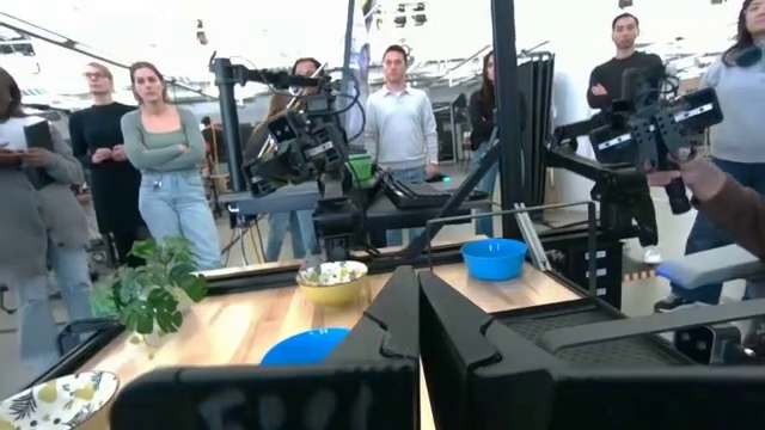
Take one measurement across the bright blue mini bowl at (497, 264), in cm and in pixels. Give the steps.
Actual size: about 12.1 cm
Edges: (464, 259), (524, 259)
Size in the image = 524 - 464 = 60 px
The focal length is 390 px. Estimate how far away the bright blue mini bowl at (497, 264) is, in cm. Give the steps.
Distance = focal length * actual size / size in the image = 390 * 12.1 / 60 = 78.7 cm
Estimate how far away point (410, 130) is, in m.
2.497
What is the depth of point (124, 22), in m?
3.419
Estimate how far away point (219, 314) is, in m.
0.684
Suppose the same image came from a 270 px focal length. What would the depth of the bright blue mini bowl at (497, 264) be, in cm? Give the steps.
Distance = focal length * actual size / size in the image = 270 * 12.1 / 60 = 54.5 cm
